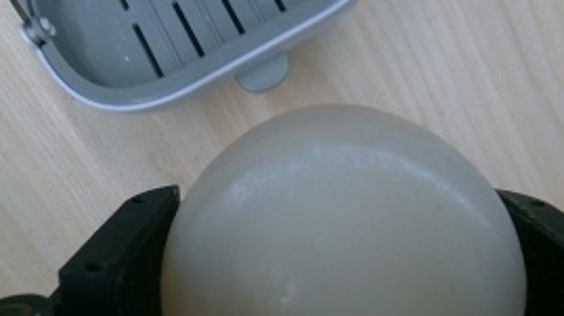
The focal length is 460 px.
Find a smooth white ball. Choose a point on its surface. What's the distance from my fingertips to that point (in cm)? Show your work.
Where the fingertips would meet: at (326, 214), depth ≈ 11.2 cm
Smooth white ball: at (344, 277), depth ≈ 7.4 cm
Forward = object depth − fingertip depth = 7.4 − 11.2 = -3.8 cm
Right of the fingertips ≈ 0.0 cm
Down from the fingertips ≈ 0.8 cm
Total distance = √(forward² + right² + down²) = √((-3.8)² + 0.0² + 0.8²) = 3.9 cm
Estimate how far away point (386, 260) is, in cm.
7.3
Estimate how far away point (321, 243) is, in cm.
7.3
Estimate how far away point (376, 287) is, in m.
0.074
